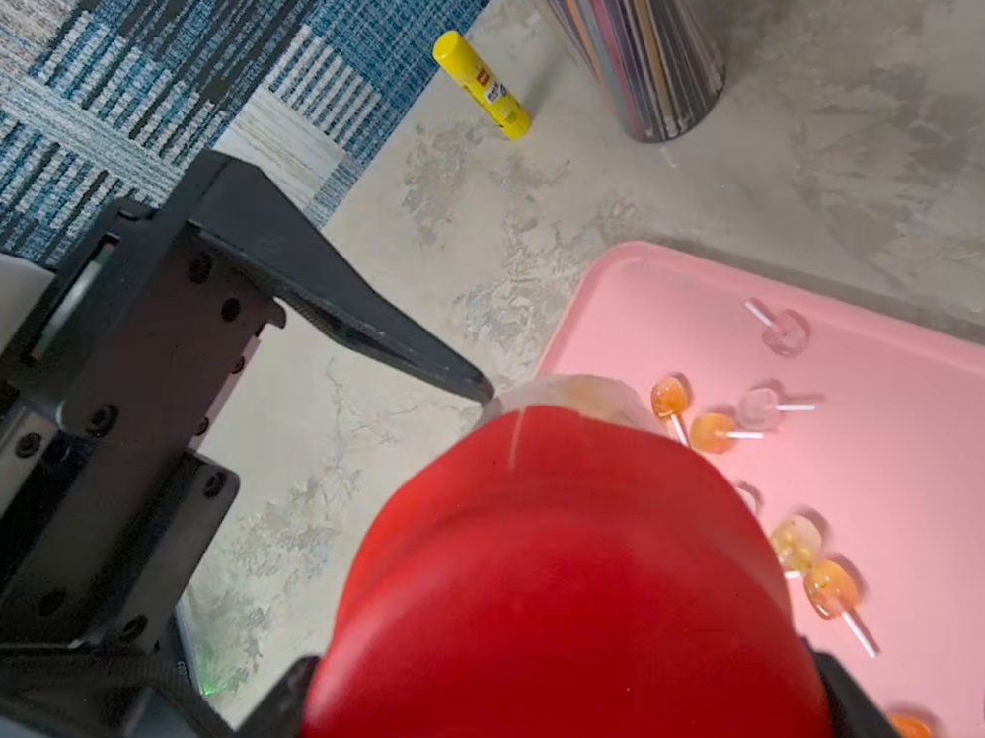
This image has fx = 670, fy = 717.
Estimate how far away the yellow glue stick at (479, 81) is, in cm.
52.1
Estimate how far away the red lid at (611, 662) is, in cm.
8.3
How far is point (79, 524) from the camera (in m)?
0.164
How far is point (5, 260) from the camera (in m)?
0.146
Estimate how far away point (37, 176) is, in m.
0.581
